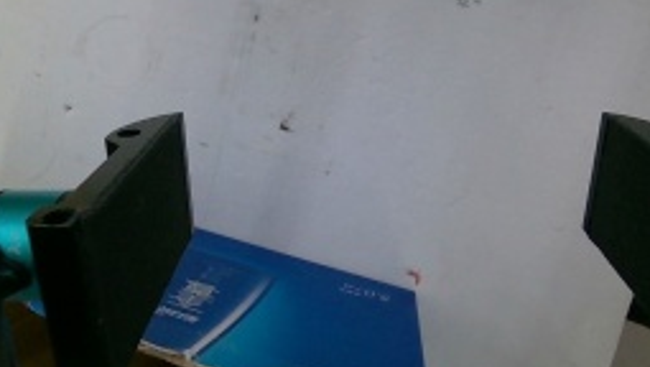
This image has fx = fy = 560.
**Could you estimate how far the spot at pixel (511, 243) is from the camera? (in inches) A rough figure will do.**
The camera is 15 in from the spot at pixel (511, 243).

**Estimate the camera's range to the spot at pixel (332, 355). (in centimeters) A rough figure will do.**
Its depth is about 28 cm.

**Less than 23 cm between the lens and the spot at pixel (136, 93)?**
no

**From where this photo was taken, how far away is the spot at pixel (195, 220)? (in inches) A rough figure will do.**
Depth: 16 in.

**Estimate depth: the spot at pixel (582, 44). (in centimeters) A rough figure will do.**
It's about 35 cm away.

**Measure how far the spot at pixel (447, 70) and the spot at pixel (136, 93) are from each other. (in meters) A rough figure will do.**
0.21 m

